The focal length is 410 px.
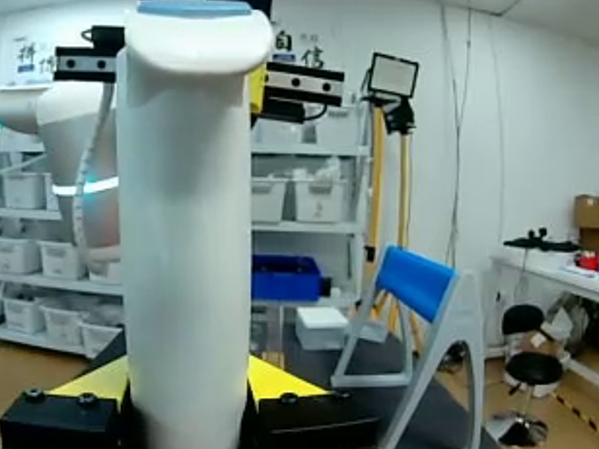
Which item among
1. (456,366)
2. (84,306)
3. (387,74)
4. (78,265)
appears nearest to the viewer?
(387,74)

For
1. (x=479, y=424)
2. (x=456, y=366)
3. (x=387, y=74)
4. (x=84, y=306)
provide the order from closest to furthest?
(x=479, y=424) < (x=387, y=74) < (x=84, y=306) < (x=456, y=366)

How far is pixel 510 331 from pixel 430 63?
1.95 meters

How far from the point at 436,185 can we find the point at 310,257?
1053 mm

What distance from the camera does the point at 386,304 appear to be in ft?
8.69

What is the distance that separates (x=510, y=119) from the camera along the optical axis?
9.570ft

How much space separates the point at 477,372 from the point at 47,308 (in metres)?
2.46

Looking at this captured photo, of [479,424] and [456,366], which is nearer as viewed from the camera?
[479,424]

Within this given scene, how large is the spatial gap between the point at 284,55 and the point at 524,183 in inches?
83.28

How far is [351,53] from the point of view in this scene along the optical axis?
274.6 cm

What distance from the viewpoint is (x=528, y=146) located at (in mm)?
2948

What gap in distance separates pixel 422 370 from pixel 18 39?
11.420 feet

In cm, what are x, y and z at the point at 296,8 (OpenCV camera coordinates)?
(5.2, -153.7, 268.2)

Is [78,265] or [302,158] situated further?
[302,158]

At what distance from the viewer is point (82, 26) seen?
251.7cm

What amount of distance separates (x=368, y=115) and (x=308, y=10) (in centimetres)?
107.6

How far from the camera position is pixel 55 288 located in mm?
2443

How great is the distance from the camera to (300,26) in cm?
269.4

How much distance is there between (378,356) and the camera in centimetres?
87.6

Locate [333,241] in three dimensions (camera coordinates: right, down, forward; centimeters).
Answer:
(23.4, 11.7, 278.7)

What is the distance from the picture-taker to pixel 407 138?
7.876ft

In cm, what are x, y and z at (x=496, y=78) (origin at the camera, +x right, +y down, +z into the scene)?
(165.3, -110.1, 288.8)

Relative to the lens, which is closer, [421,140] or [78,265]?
[78,265]
